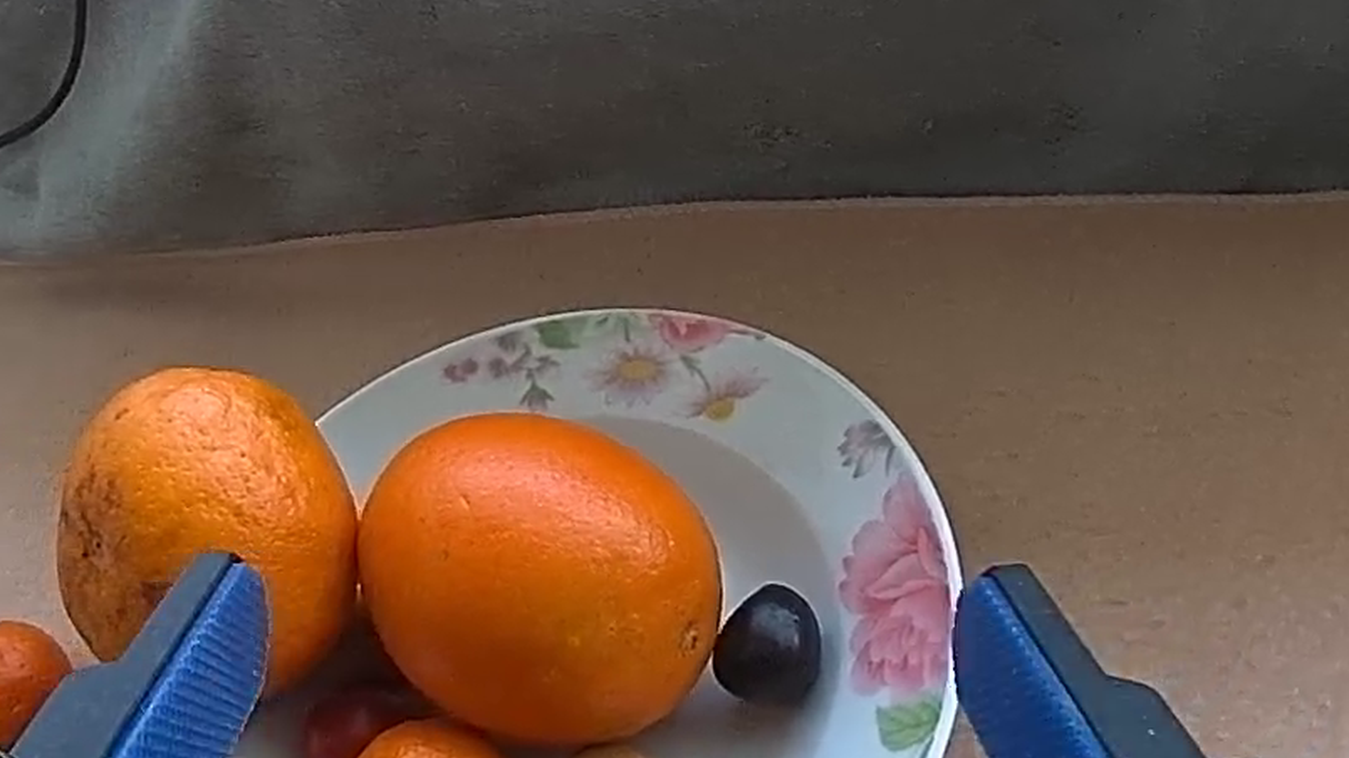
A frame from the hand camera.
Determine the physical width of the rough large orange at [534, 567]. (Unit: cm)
The width across the rough large orange at [534, 567] works out to 6.7 centimeters.

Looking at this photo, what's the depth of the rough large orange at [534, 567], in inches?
The z-distance from the camera to the rough large orange at [534, 567] is 6.8 inches.

